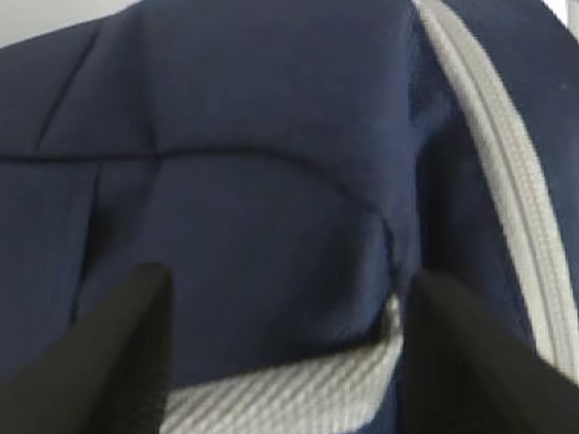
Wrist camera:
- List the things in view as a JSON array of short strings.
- ["navy blue fabric item", "pale textured strips", "dark gripper fingers"]
- Is the point at 556,414 nearer the camera than the point at 277,272, or is it the reverse?
- The point at 556,414.
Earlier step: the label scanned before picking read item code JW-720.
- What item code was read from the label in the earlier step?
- The item code was JW-720.
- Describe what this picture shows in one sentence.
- A close-up of a navy blue fabric item with seams and pale, ribbed-looking strips, with blurry dark gripper fingers at the bottom edge.
- How far does the camera sit from the point @ 271,419?
- Roughly 12.8 centimeters.
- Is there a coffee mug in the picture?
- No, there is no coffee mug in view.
